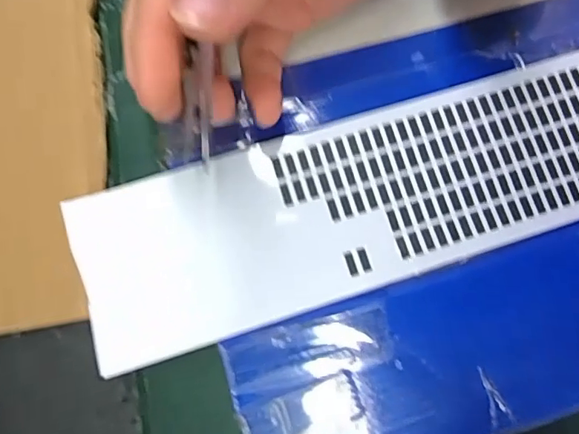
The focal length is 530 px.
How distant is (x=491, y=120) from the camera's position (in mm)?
204

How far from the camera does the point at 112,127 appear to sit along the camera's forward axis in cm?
22.1

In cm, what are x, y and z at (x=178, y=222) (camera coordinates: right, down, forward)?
(-4.1, 0.2, 20.1)

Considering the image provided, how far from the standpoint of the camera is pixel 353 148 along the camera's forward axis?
0.203 m

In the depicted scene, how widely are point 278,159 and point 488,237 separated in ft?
0.282

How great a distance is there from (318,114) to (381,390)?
4.17 inches

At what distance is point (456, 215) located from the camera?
19.9 centimetres

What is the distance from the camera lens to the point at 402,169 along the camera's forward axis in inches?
7.99

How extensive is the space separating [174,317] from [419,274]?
0.090 metres

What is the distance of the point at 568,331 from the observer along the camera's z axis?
19.4 cm

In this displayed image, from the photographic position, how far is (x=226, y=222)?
200 millimetres

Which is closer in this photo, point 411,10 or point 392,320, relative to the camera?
point 392,320

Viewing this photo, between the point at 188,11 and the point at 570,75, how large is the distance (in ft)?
0.512

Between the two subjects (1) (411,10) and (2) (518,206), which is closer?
(2) (518,206)

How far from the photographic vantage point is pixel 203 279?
19.6cm

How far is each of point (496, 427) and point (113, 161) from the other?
0.177 m

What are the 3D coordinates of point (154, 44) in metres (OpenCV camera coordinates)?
(-0.041, -0.052, 0.160)

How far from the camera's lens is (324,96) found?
0.209 m

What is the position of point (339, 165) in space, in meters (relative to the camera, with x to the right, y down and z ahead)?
(0.019, -0.020, 0.204)

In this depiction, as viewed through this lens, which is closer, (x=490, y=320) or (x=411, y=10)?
(x=490, y=320)

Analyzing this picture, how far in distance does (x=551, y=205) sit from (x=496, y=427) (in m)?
0.085
